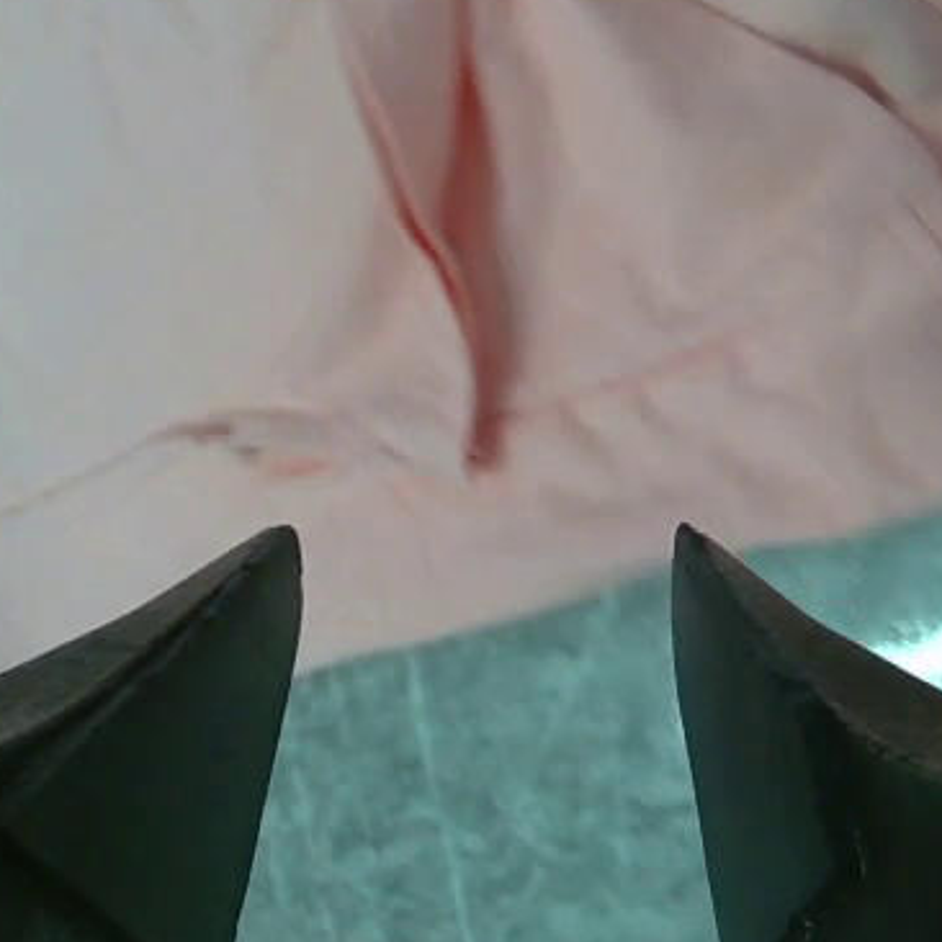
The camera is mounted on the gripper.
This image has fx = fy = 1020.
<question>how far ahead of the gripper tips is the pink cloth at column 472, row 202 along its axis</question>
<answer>The pink cloth at column 472, row 202: 12.3 cm.</answer>
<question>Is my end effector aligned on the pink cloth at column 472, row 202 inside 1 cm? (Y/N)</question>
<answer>N.</answer>
